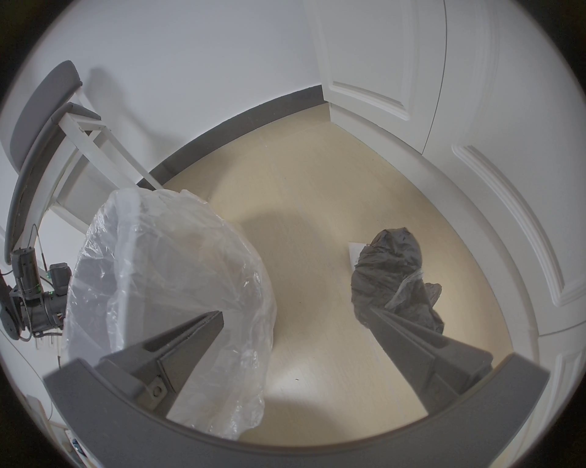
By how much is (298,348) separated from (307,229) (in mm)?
217

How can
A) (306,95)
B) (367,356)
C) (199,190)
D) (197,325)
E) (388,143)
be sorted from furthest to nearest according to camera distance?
(306,95) → (199,190) → (388,143) → (367,356) → (197,325)

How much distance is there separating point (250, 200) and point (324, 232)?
0.211 metres

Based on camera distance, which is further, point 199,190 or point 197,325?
point 199,190

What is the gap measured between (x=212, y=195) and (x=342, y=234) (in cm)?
40.3

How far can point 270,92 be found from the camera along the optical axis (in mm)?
506

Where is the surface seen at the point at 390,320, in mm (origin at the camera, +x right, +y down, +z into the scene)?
(53, 47, 71)

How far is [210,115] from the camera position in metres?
0.496

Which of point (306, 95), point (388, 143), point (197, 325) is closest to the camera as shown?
point (197, 325)

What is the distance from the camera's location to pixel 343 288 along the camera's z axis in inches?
9.81

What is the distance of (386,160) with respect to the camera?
359 mm

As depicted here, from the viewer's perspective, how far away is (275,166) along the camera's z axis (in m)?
0.444

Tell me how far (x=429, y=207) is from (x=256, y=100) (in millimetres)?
704

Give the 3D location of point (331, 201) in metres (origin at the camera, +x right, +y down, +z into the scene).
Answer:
(0.084, -0.072, 0.337)

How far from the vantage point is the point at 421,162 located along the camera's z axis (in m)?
0.248

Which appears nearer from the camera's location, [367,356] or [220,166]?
[367,356]

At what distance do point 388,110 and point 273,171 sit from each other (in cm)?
32.7

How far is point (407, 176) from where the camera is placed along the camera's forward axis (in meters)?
0.311

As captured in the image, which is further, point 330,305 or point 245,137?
point 245,137

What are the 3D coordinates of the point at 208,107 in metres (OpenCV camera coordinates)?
(-0.333, -0.501, 0.469)

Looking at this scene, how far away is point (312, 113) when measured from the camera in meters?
0.577

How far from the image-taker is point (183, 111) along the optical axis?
0.439 metres

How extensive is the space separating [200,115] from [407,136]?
2.305ft
